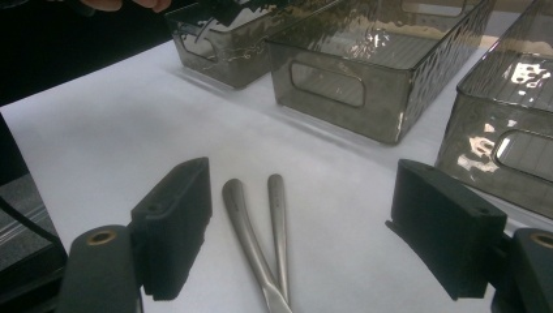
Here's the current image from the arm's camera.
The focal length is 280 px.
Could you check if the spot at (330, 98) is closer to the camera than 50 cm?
Yes.
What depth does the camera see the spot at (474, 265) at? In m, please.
0.069 m.
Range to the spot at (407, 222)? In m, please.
0.092 m.
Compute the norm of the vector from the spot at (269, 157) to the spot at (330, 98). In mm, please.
82 mm.
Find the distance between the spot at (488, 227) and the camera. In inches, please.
2.6 in.
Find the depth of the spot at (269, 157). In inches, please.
10.8 in.
